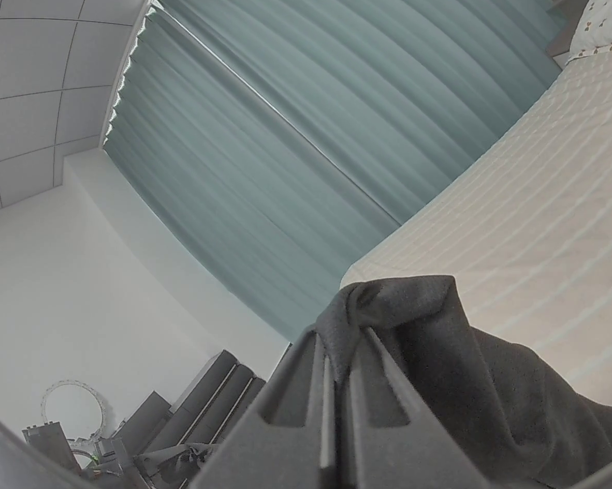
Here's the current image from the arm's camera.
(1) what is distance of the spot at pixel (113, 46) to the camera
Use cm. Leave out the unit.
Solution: 156.5
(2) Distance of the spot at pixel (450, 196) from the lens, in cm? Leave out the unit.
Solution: 103.3
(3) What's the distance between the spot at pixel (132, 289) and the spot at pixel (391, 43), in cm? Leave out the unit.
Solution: 285.1
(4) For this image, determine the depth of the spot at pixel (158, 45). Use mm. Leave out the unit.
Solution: 1617
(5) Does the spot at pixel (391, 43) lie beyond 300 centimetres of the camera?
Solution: No
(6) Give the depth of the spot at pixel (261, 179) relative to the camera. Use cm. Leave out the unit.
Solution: 186.3
